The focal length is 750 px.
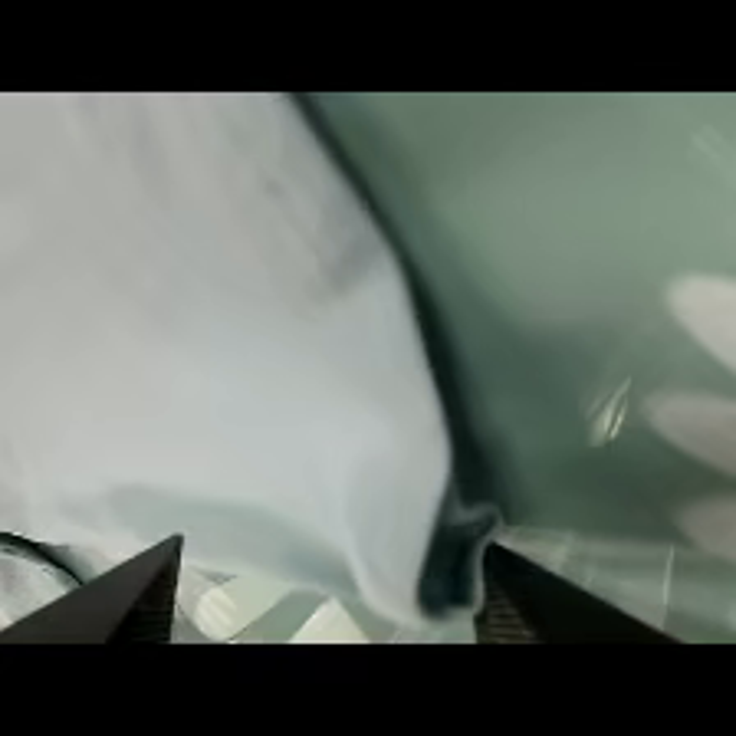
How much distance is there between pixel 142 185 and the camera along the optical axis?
20.6 centimetres

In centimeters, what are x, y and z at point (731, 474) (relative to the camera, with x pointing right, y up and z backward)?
(8.2, -1.3, -15.1)

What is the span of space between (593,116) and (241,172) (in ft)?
0.277

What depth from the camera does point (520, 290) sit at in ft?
0.509

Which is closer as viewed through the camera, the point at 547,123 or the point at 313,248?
the point at 547,123

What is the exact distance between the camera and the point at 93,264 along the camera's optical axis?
244 mm

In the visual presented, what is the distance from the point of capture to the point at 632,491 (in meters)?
0.170

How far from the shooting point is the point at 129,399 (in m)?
0.274

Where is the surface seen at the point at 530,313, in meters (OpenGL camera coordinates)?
(0.044, 0.020, -0.157)

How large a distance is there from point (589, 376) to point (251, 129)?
0.093 meters

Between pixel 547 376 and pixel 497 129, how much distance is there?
54 mm

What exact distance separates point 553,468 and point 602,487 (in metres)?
0.012

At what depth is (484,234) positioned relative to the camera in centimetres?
15.2

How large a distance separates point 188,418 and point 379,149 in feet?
0.415

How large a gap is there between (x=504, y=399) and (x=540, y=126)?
0.064m

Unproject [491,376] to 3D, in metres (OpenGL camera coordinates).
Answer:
(0.040, 0.008, -0.174)

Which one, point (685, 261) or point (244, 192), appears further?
point (244, 192)

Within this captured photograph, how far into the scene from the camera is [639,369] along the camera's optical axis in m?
0.150

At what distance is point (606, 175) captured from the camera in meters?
0.131

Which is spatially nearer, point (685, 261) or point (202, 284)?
point (685, 261)

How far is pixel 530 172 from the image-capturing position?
0.139 m
